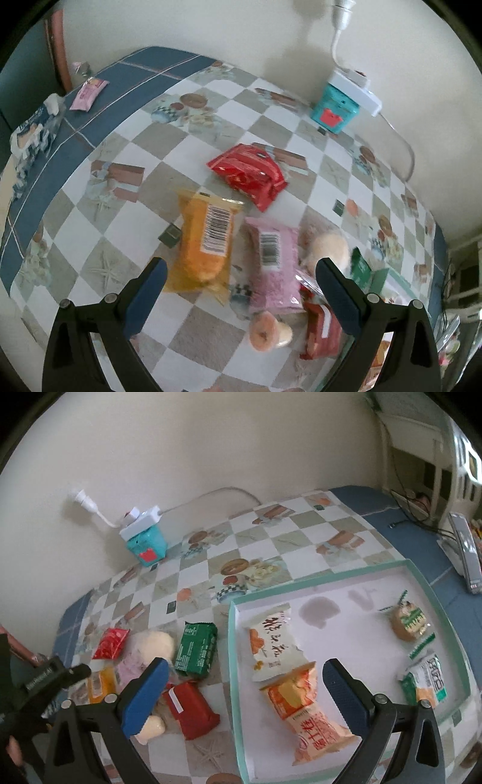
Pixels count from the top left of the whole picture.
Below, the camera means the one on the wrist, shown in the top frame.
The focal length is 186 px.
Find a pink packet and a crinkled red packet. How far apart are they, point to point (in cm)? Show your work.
Pink packet: at (272, 266), depth ≈ 17.3 cm
Crinkled red packet: at (250, 175), depth ≈ 21.1 cm
Gap in the image plane ≈ 9.6 cm
Depth gap = 21.1 - 17.3 = 3.8 cm
Total distance = √(gap in the image plane² + depth gap²) = √(9.6² + 3.8²) = 10.3 cm
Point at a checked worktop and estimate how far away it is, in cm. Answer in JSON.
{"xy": [126, 157], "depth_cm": 21.7}
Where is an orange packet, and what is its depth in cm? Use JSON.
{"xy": [205, 241], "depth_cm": 15.9}
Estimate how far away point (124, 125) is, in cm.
23.5
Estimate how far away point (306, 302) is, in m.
0.192
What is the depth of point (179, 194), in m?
0.215
